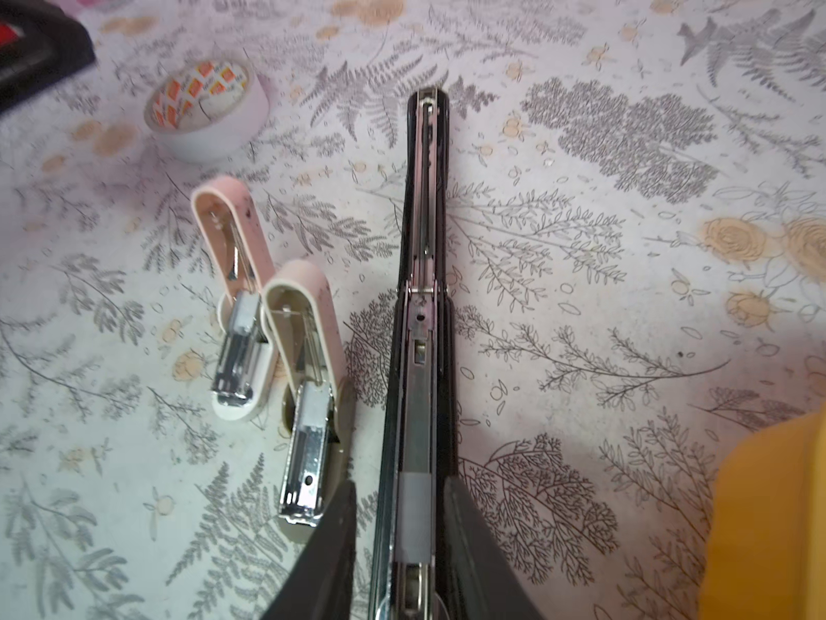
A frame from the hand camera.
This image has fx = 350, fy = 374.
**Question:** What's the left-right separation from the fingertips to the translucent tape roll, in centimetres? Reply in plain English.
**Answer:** Roughly 16.5 centimeters to the left for the translucent tape roll.

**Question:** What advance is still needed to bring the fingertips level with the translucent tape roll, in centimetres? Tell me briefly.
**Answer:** Roughly 28.5 centimeters.

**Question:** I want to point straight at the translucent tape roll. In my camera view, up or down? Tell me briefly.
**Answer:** Go up.

